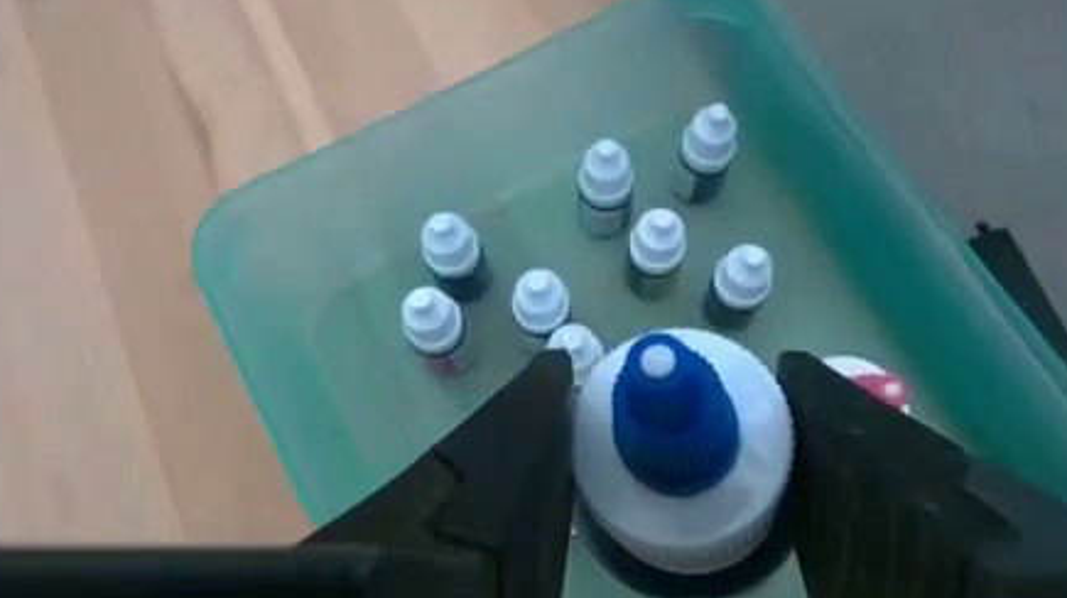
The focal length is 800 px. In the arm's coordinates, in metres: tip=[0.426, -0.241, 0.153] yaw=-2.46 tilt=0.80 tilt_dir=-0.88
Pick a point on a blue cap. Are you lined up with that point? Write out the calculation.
Blue cap: pixel (663, 412)
Where the gripper would land, going straight down: (663, 411)
Gap right in the picture: about -0.003 m
Gap up in the picture: about -0.008 m
Picture right, in the arm's axes = (cos(yaw), sin(yaw)) = (cos(-2.46), sin(-2.46)) = (-0.777, -0.630)
Picture up, in the arm's axes = (-sin(yaw), cos(yaw)) = (0.630, -0.777)
Move = gap right * picture right + gap up * picture up = -0.003 * (-0.777, -0.630) + (-0.008) * (0.630, -0.777) = (-0.003, 0.008) m
Goal = tip + move = (0.426, -0.241) + (-0.003, 0.008) = (0.423, -0.233) m
Length of the move = sqrt((-0.003)^2 + 0.008^2) = 0.009 m
Lined up (within 0.02 m)? 0.009 < 0.02, so yes
